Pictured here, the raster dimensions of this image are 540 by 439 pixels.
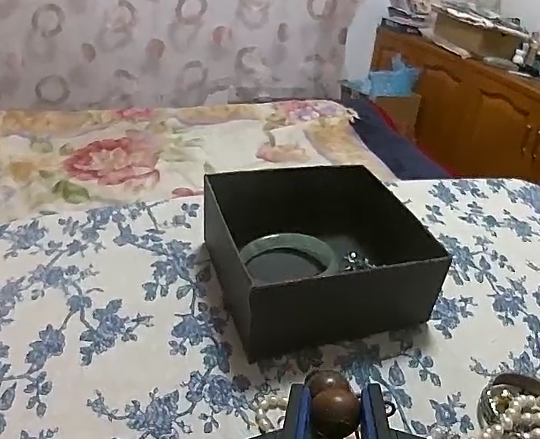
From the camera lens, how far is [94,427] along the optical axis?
8.41 inches

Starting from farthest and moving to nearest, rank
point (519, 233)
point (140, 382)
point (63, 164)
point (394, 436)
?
point (63, 164) > point (519, 233) > point (140, 382) > point (394, 436)

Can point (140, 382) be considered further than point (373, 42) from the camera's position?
No

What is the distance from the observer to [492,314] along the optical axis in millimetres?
308

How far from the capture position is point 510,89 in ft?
4.994

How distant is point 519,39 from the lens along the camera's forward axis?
167.0 cm

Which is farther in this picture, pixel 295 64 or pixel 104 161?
pixel 295 64

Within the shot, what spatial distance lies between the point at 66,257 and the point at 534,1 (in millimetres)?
2231

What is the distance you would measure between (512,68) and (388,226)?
168.0 cm

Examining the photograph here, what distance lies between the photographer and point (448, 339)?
28.4cm

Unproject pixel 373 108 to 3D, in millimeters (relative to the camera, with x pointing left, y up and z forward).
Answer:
(-352, 396, 1588)

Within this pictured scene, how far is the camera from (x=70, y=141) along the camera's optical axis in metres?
1.233

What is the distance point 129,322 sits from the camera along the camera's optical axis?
0.922 ft

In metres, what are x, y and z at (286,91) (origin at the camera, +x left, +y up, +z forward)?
(-0.071, 0.644, 2.286)

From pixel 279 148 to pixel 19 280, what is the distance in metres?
1.000

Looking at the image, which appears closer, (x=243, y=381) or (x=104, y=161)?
(x=243, y=381)

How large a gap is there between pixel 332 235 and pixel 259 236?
60 millimetres

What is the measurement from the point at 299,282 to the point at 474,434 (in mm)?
131

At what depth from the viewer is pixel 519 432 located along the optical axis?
0.211 meters

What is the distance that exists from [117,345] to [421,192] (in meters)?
0.331

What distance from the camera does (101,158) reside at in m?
1.149

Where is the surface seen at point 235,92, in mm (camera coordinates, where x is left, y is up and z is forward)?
(175, 617, 2218)

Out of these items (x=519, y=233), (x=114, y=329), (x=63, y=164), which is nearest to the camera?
(x=114, y=329)
